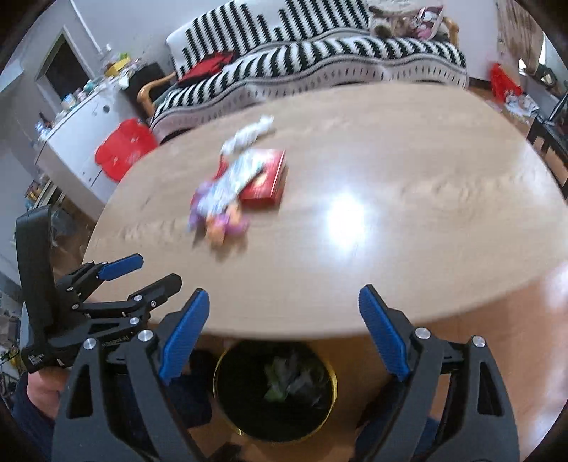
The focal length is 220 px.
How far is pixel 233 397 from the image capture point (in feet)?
1.209

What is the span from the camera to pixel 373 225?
0.768 feet

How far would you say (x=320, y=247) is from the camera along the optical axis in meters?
0.240

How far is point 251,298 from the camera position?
0.760ft

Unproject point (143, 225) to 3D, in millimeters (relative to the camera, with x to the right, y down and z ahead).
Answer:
(-290, -16, 381)

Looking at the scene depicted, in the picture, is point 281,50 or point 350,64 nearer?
point 350,64

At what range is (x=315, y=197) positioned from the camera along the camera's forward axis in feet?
0.919

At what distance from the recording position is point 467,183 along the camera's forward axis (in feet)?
0.710

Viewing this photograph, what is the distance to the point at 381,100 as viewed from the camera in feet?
1.220

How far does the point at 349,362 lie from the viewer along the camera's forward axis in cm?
51.1

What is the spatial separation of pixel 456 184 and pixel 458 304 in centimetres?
16.1

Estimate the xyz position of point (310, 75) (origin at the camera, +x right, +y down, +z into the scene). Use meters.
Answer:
(0.105, -0.639, 0.715)

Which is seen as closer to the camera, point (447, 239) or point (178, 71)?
point (447, 239)

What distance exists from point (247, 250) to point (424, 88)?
1.826 ft

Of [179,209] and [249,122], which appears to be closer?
[179,209]

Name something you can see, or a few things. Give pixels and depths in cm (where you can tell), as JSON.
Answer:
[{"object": "red box", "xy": [266, 178], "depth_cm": 29.1}, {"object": "black-and-white striped sofa", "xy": [320, 63], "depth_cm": 66.9}, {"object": "red bag", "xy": [124, 146], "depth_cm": 84.1}, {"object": "white cabinet", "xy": [78, 127]}]

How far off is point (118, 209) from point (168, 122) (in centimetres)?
65.9

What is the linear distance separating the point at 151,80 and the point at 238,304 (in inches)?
69.44
